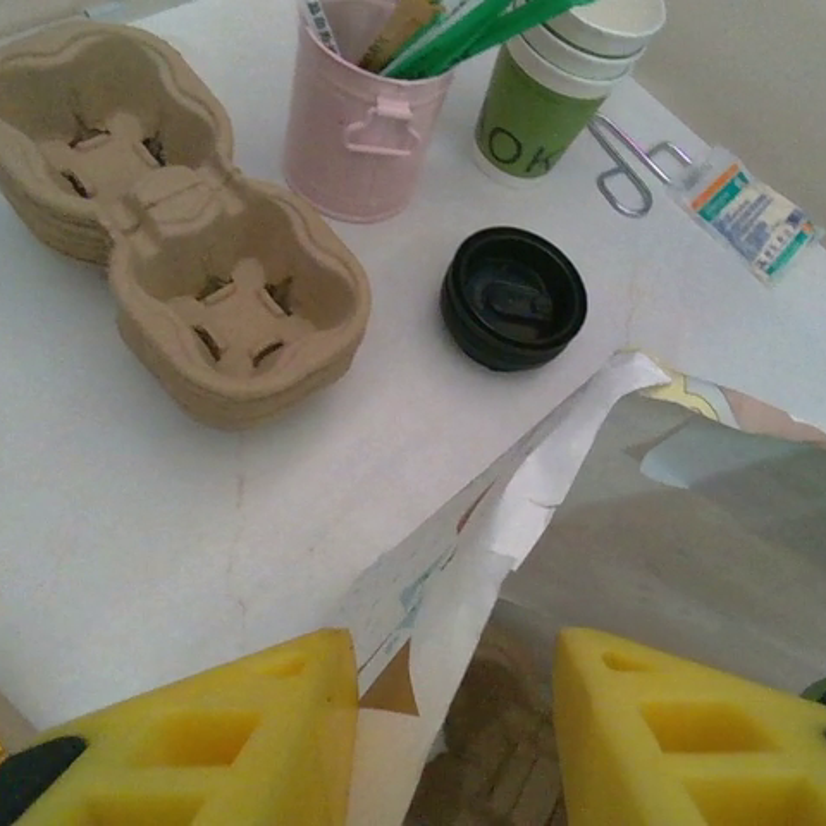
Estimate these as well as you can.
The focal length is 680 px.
In which horizontal direction must the green cup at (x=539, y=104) be translated to be centred in the frame? Answer: Left
Given the location of the green cup at (x=539, y=104), what camera-frame translation (left/right, up/down, forward/back) would bring the black lid at (x=513, y=300) to it? Answer: Right by 0.017 m; up by 0.128 m; forward by 0.005 m
